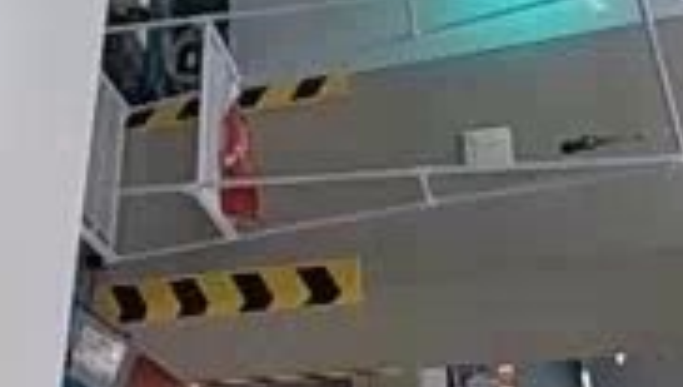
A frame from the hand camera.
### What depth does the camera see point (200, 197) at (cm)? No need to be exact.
202 cm.

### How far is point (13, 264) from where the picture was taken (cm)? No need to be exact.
53 cm.

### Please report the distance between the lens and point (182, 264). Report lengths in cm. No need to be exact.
230 cm.

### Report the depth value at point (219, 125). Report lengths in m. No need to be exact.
2.20 m.

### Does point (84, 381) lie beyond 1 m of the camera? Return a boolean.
True

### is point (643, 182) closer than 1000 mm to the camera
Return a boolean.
False

